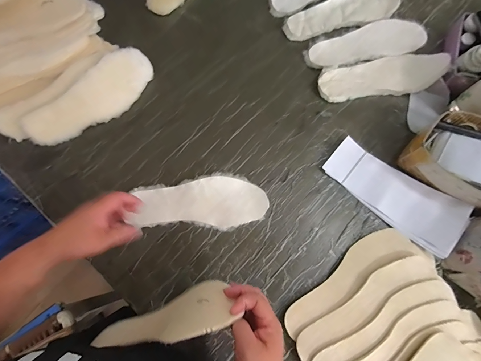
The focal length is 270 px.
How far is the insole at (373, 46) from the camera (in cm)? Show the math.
Edge pixels: (304, 53), (425, 30)
Actual size: about 28.3 cm
Size in pixels = sqrt((425 - 304)^2 + (53 - 30)^2) = 123 px
Depth = focal length * actual size / size in pixels = 270 * 28.3 / 123 = 62.1 cm
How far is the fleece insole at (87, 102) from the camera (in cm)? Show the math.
Edge pixels: (34, 142), (147, 57)
Actual size: about 29.6 cm
Size in pixels = sqrt((147 - 34)^2 + (142 - 57)^2) = 141 px
Depth = focal length * actual size / size in pixels = 270 * 29.6 / 141 = 56.7 cm
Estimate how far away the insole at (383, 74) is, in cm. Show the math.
Edge pixels: (317, 85), (449, 67)
Actual size: about 29.2 cm
Size in pixels = sqrt((449 - 317)^2 + (85 - 67)^2) = 133 px
Depth = focal length * actual size / size in pixels = 270 * 29.2 / 133 = 59.3 cm
